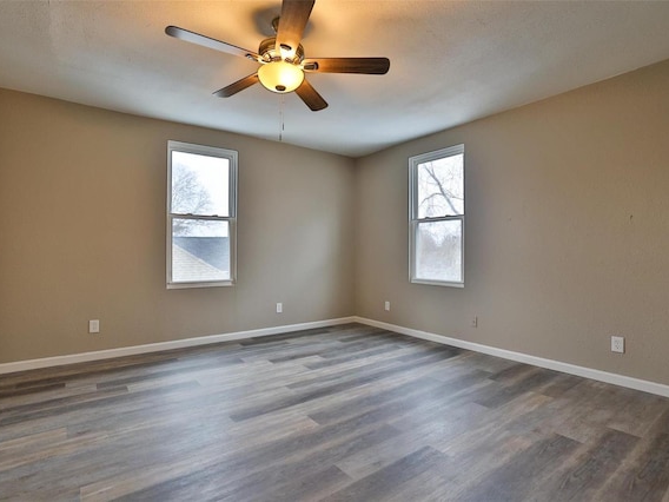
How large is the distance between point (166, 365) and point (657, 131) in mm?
4600

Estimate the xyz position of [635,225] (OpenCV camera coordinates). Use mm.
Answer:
(2408, -203, 3002)

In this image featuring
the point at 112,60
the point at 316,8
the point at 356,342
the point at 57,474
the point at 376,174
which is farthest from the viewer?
the point at 376,174

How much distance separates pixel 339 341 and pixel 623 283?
2817 millimetres

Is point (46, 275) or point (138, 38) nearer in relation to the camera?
point (138, 38)

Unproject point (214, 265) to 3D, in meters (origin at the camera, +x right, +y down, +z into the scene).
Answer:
(-1.45, 0.18, 4.36)

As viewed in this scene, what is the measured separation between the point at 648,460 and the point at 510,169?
266cm

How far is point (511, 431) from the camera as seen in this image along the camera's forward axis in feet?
7.45

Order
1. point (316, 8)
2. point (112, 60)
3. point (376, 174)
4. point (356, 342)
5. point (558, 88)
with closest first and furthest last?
point (316, 8) → point (112, 60) → point (558, 88) → point (356, 342) → point (376, 174)

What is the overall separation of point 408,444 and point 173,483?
125 centimetres

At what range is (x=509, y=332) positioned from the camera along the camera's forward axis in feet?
12.5

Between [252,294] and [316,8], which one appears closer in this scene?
[316,8]

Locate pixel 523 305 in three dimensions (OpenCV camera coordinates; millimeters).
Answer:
(1879, 546, 3696)

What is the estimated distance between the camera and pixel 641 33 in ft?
8.10

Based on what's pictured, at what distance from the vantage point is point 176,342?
4036 millimetres

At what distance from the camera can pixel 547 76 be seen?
3024mm

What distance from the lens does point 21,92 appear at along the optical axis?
3209mm

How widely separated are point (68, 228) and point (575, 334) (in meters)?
4.83

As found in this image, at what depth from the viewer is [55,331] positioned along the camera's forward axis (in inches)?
133

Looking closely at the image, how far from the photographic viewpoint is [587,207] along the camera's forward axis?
3263 millimetres

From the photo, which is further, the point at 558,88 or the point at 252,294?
the point at 252,294

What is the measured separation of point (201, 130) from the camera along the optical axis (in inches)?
167

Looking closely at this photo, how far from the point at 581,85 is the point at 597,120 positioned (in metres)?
0.34
